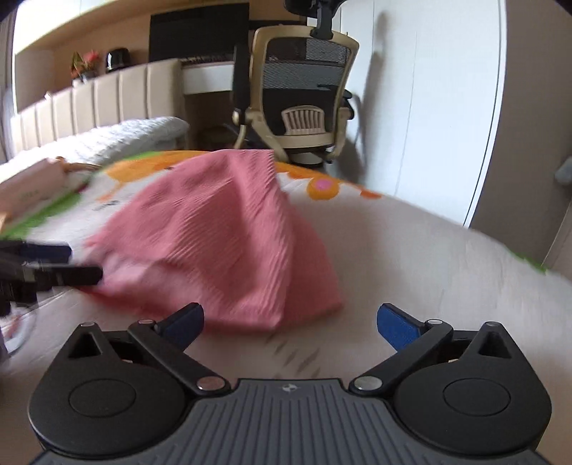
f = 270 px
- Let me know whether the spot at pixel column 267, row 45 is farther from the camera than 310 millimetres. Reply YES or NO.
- YES
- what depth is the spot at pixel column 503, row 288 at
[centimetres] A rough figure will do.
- 19 centimetres
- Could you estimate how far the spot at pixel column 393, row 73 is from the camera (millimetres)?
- 796 millimetres
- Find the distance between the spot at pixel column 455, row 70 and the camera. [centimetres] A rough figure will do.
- 48 centimetres
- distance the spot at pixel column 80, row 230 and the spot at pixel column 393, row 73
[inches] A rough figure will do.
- 41 inches
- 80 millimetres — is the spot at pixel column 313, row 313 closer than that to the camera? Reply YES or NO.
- NO
